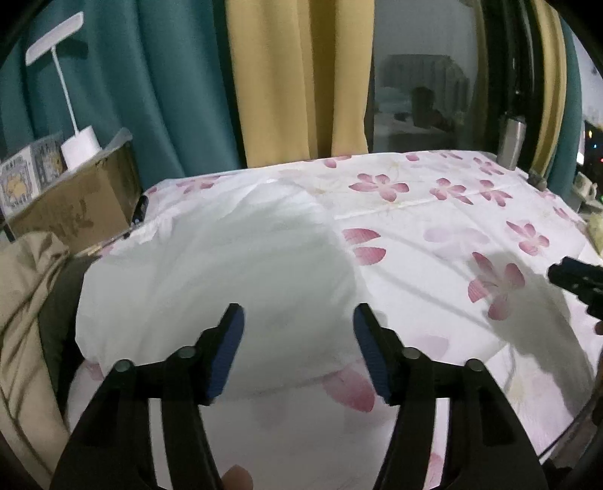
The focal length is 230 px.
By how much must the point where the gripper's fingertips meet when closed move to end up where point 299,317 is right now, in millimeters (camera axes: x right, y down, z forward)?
(0, 11, 15)

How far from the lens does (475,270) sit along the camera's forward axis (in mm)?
203

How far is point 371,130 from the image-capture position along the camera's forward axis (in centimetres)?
50.6

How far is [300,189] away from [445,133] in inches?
36.21

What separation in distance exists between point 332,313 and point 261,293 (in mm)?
51

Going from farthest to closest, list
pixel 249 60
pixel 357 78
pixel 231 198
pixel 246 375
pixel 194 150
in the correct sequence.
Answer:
pixel 194 150 → pixel 357 78 → pixel 249 60 → pixel 231 198 → pixel 246 375

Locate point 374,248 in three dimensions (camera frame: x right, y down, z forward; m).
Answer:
(0.083, 0.002, 0.248)

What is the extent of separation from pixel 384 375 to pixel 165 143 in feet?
1.524

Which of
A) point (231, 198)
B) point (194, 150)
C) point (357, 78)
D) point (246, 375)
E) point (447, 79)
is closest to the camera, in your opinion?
point (246, 375)

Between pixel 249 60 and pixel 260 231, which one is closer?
pixel 260 231

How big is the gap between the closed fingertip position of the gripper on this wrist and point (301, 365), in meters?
0.045

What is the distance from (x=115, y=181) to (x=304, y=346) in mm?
373

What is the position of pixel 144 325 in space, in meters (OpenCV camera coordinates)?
(-0.125, 0.064, 0.148)

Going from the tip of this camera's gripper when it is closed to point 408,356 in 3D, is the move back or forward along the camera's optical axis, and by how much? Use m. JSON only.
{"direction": "back", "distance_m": 0.061}

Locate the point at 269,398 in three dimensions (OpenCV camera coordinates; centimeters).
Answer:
(-2.1, 10.7, 13.8)

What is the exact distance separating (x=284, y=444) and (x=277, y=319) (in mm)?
90

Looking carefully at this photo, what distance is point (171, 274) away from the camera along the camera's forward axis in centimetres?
18.0

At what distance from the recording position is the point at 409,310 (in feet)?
0.602

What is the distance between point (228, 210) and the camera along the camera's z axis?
0.214 meters

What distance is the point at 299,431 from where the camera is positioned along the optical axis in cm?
11.8

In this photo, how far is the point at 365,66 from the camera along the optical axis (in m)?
0.314

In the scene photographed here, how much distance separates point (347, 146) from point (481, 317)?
0.406 m

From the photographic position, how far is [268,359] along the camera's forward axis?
0.137 meters

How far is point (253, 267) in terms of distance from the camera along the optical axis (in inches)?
6.75

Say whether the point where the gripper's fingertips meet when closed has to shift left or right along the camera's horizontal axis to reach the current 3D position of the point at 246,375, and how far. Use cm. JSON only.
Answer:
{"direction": "left", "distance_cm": 4.0}

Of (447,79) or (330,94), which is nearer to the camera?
(330,94)

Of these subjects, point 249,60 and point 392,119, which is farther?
point 392,119
